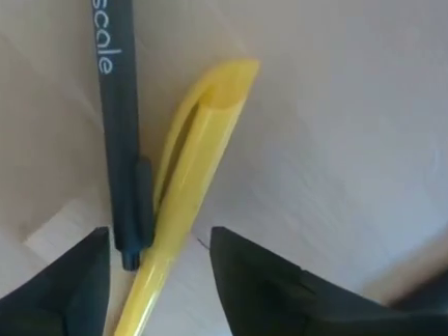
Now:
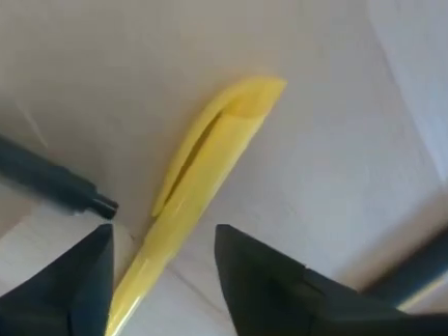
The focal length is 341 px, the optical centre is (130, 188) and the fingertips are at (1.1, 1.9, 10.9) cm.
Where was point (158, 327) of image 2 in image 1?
[189, 313]
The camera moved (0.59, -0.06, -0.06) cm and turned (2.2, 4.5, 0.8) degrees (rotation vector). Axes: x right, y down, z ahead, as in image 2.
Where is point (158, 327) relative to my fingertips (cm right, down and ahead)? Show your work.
Match in image 1: (189, 313)
Lens distortion: small
With the camera's turn undone = (189, 313) rotated by (-2.2, -4.5, -0.8) degrees = (164, 326)
Parallax in x = 164 - 158 = 6 px, too small to triangulate
Depth: about 13.8 cm
Right of the camera = (x - centre x) * depth / focal length = (158 - 130) * 13.8 / 341 = 1.1 cm
Down from the camera = (y - centre y) * depth / focal length = (327 - 188) * 13.8 / 341 = 5.6 cm
From the fingertips = (right, down, depth) - fingertips = (1.1, 5.6, 13.8) - (1.1, 1.9, 10.9) = (0.0, 3.7, 2.9) cm
Between the fingers? no
